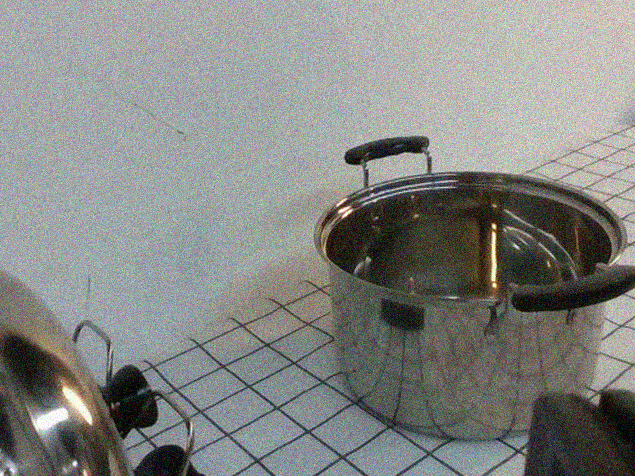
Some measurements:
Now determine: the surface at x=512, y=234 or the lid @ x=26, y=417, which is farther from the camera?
The surface at x=512, y=234

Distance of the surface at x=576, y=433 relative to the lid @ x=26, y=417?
10.7in

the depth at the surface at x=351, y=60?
30.2in

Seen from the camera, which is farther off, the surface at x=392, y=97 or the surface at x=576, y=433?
The surface at x=392, y=97

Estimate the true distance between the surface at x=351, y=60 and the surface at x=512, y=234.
9.4in

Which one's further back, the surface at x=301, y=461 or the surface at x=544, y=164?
The surface at x=544, y=164

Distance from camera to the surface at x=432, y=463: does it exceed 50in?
No

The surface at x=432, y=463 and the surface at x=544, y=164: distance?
23.7in

